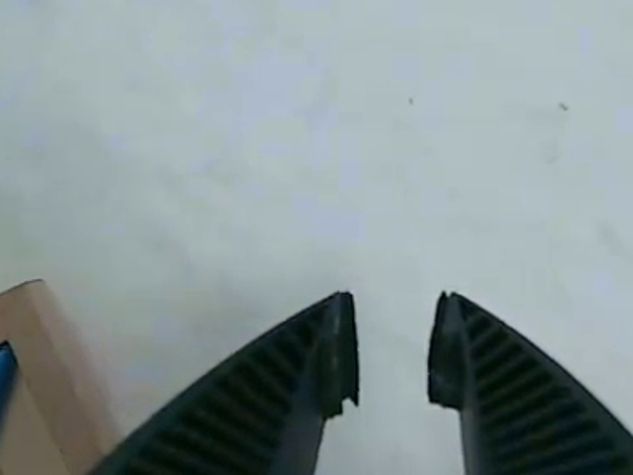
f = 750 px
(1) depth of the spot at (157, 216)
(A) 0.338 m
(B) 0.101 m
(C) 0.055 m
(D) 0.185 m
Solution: (D) 0.185 m
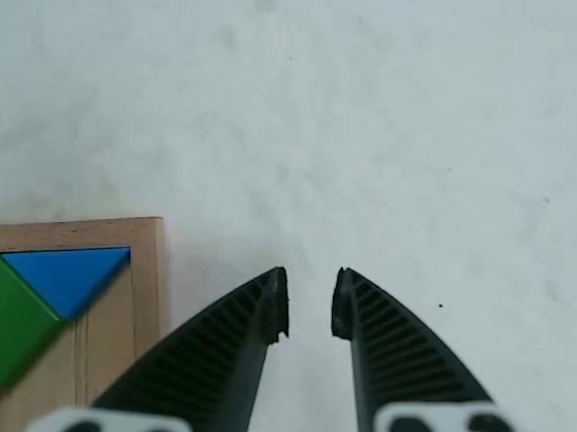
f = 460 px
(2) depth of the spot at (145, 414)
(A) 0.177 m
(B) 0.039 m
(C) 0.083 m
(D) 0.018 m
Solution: (C) 0.083 m
